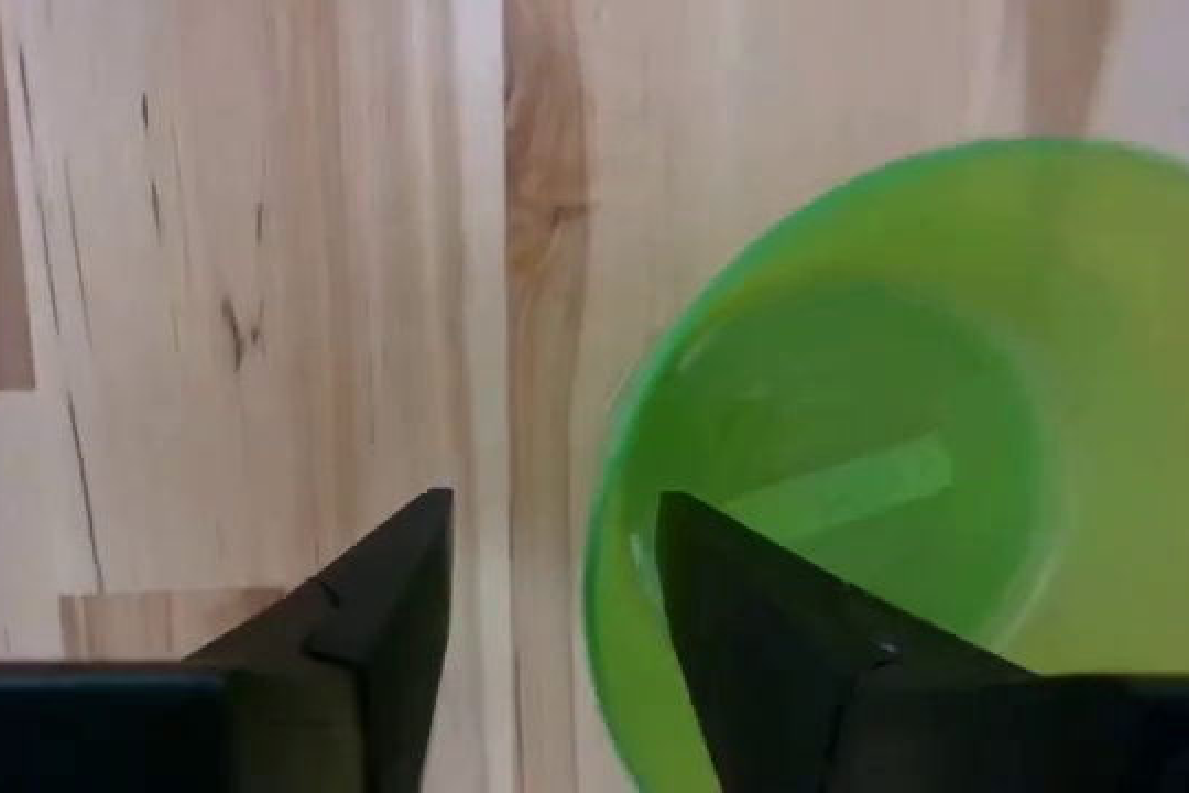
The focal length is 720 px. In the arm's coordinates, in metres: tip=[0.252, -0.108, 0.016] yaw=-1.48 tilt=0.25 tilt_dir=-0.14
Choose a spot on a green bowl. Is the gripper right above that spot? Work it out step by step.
Green bowl: pixel (917, 388)
Going straight down, the gripper lands at: (541, 477)
Offset right in the image ≈ 0.082 m
Offset up in the image ≈ 0.018 m
Image right, in the arm's axes = (cos(yaw), sin(yaw)) = (cos(-1.48), sin(-1.48)) = (0.091, -0.996)
Image up, in the arm's axes = (-sin(yaw), cos(yaw)) = (0.996, 0.091)
Move = offset right × image right + offset up × image up = 0.082 × (0.091, -0.996) + 0.018 × (0.996, 0.091) = (0.025, -0.080) m
New position = tip + move = (0.252, -0.108) + (0.025, -0.080) = (0.277, -0.188) m
Length of the move = √(0.025² + (-0.080)²) = 0.084 m
Lined up (within 0.02 m)? 0.084 ≥ 0.02, so no
